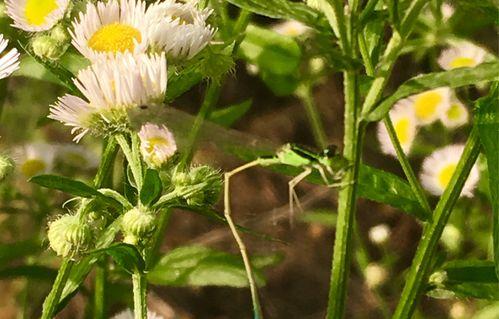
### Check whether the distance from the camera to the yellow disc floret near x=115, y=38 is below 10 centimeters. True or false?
false

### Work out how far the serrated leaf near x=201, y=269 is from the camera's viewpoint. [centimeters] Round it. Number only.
27

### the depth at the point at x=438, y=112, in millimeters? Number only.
331

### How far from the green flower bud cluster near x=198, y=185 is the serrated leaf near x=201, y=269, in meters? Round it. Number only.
0.07

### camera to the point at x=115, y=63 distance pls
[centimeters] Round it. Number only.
21

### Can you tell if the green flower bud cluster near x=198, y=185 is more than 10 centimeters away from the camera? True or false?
true

